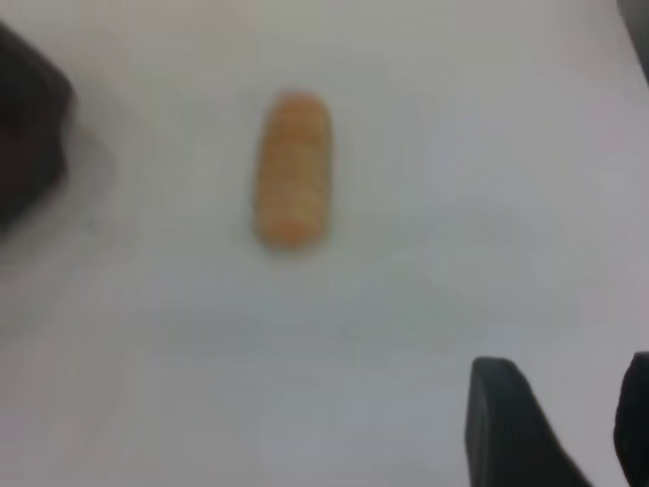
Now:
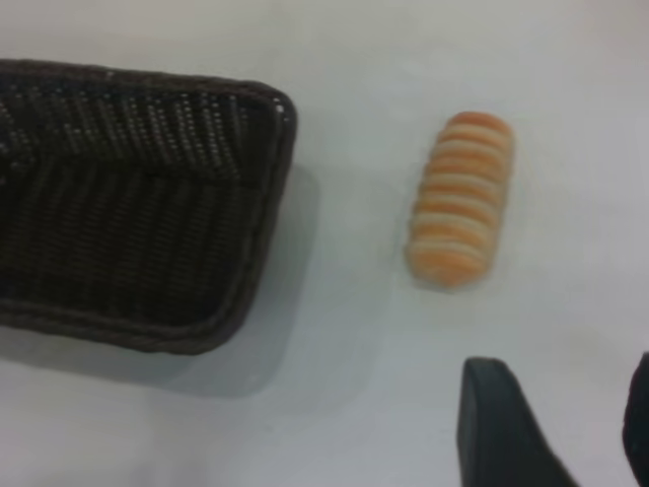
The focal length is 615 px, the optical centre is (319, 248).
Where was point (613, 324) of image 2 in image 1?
[434, 251]
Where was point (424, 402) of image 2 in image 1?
[292, 344]
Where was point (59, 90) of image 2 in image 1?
out of view
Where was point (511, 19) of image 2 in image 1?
[320, 20]
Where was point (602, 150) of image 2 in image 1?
[408, 117]
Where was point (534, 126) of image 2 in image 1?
[352, 105]
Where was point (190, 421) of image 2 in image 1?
[81, 407]
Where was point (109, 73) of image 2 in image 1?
out of view
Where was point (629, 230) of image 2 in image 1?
[437, 177]
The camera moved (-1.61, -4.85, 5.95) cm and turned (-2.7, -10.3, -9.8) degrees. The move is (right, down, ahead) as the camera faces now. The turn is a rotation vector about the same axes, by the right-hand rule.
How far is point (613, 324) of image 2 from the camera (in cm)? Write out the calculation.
Match in image 1: (434, 251)
Lens distortion: small
Without the rotation = (434, 251) rotated by (2.7, 10.3, 9.8) degrees = (553, 252)
Parallax in y = 252 - 324 = -72 px
Pixels from centre = 252 - 248 = 4 px
Depth = (focal length · move down - pixels from centre · move ahead) / parallax = (615 · (-4.85) - 4 · 5.95) / (-72) = (-2982.75 - 23.8) / (-72) = -3006.55 / (-72) = 41.8 cm
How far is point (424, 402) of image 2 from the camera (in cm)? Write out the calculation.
Match in image 1: (292, 344)
Lens distortion: small
Without the rotation = (292, 344) rotated by (2.7, 10.3, 9.8) degrees = (389, 319)
Parallax in y = 319 - 402 = -83 px
Pixels from centre = 319 - 248 = 71 px
Depth = (focal length · move down - pixels from centre · move ahead) / parallax = (615 · (-4.85) - 71 · 5.95) / (-83) = (-2982.75 - 422.45) / (-83) = -3405.2 / (-83) = 41.0 cm
